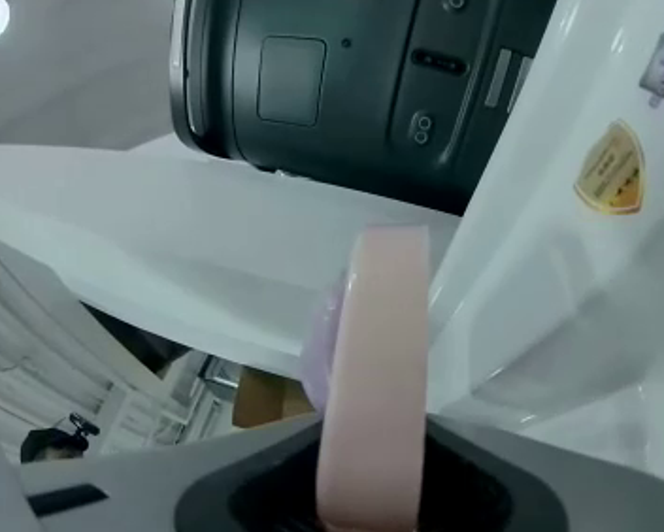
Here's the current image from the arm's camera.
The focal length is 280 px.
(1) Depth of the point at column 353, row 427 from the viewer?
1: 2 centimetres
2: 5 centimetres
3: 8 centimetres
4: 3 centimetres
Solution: 3
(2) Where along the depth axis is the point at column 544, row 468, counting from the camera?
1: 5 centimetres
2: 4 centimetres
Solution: 1
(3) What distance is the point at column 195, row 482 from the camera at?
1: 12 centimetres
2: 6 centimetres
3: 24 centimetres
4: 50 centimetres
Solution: 2
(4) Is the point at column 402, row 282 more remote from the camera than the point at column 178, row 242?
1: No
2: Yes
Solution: 1
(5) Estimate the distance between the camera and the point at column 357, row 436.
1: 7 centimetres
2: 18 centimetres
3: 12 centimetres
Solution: 1
